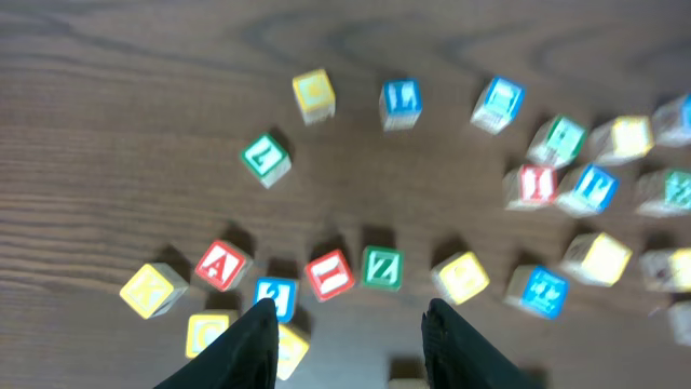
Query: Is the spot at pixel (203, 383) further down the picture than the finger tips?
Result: Yes.
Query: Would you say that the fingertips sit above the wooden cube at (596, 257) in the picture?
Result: No.
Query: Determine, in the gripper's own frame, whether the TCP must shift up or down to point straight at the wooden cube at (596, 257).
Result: It's down in the gripper's frame.
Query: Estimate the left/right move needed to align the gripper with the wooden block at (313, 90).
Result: Estimate: 30 millimetres to the left.
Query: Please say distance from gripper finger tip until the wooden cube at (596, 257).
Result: roughly 280 millimetres
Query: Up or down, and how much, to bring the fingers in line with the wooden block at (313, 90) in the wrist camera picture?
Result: Just 20 millimetres up.
